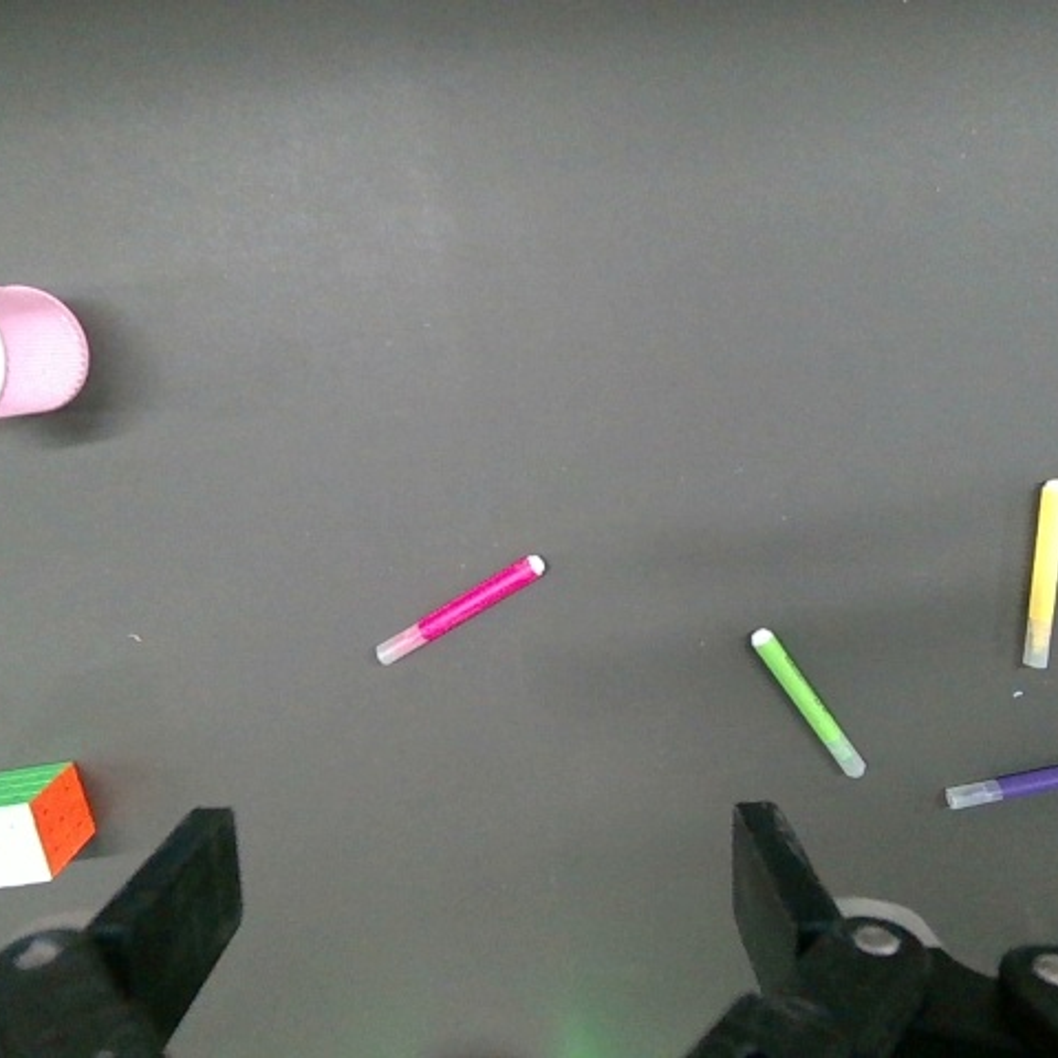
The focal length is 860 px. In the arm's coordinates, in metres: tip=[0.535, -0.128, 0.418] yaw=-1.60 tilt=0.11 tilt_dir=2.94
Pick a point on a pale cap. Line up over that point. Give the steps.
Pale cap: pixel (404, 644)
Spot straight below the gripper: (538, 509)
Error right in the image ≈ -0.096 m
Error up in the image ≈ -0.095 m
Image right, in the arm's axes = (cos(yaw), sin(yaw)) = (cos(-1.60), sin(-1.60)) = (-0.029, -1.000)
Image up, in the arm's axes = (-sin(yaw), cos(yaw)) = (1.000, -0.029)
Move = error right × image right + error up × image up = -0.096 × (-0.029, -1.000) + (-0.095) × (1.000, -0.029) = (-0.092, 0.099) m
New position = tip + move = (0.535, -0.128) + (-0.092, 0.099) = (0.443, -0.029) m
Length of the move = √((-0.092)² + 0.099²) = 0.135 m
Lined up before moving (within 0.02 m)? 0.135 ≥ 0.02, so no
